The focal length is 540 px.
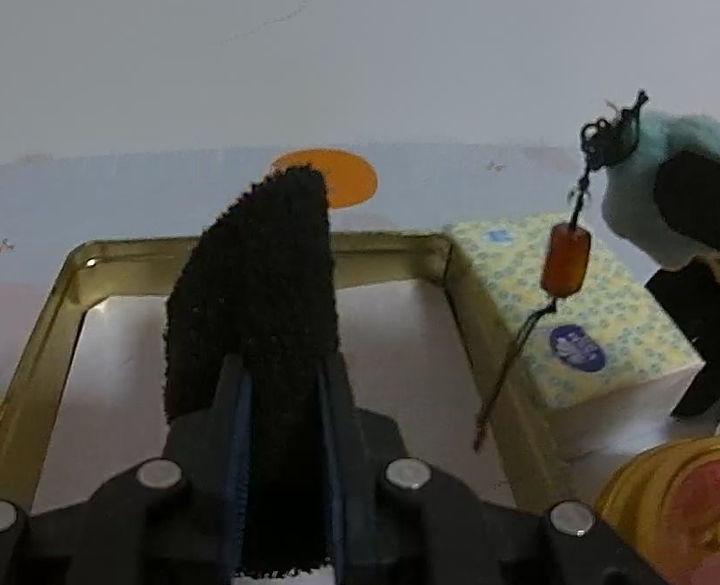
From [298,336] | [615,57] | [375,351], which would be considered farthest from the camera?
[615,57]

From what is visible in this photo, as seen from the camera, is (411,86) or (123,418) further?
(411,86)

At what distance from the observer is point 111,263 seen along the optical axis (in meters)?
0.236

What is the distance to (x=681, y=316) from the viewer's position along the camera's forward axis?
0.237 m

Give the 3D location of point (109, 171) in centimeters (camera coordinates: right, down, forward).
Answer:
(-19.6, -9.4, 38.4)

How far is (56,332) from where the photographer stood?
0.668 feet

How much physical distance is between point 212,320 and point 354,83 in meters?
0.346

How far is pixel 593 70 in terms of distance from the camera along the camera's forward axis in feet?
1.452

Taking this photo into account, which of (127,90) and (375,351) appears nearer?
(375,351)

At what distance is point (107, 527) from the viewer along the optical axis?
0.208 feet

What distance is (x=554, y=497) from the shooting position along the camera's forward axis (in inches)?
6.34

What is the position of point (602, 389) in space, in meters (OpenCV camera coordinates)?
(0.091, 0.037, 0.186)

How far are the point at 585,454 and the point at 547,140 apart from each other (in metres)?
0.352

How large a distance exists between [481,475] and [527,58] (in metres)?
0.366

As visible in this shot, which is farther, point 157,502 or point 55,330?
point 55,330

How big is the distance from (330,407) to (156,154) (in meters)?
0.377

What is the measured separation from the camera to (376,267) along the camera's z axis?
26.6 cm

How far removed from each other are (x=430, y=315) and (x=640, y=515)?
0.140 metres

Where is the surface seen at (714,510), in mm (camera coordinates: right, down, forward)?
(121, 75, 142)

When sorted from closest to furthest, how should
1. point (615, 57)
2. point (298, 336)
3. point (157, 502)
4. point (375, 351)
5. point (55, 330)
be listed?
point (157, 502) < point (298, 336) < point (55, 330) < point (375, 351) < point (615, 57)

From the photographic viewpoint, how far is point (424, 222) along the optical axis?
1.177 ft

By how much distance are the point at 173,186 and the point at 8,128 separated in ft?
0.557

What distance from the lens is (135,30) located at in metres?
0.346
